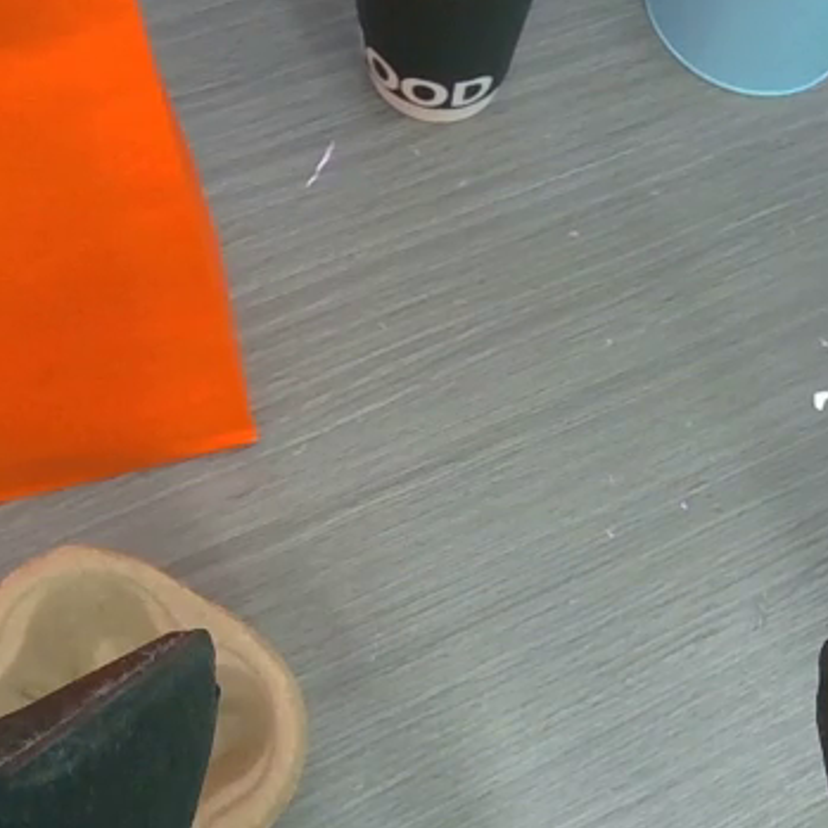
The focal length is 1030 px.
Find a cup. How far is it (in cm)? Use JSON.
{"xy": [444, 8], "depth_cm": 37.7}
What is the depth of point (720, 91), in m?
0.48
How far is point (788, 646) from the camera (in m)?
0.42
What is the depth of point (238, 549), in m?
0.40
